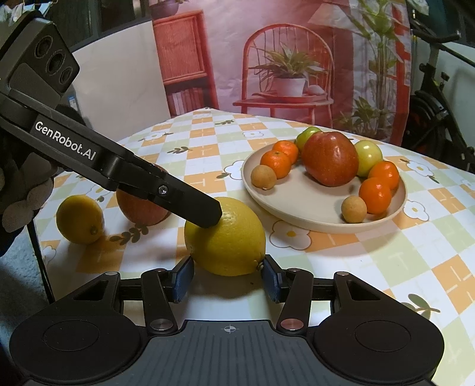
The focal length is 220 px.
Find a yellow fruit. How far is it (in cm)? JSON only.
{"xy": [230, 248], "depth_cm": 12.2}
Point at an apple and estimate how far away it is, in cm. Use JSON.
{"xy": [329, 154], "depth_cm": 21.4}
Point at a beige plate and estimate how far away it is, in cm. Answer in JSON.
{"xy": [310, 205], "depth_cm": 21.8}
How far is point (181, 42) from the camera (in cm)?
68.5
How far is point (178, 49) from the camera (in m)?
0.70
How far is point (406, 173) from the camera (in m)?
0.25
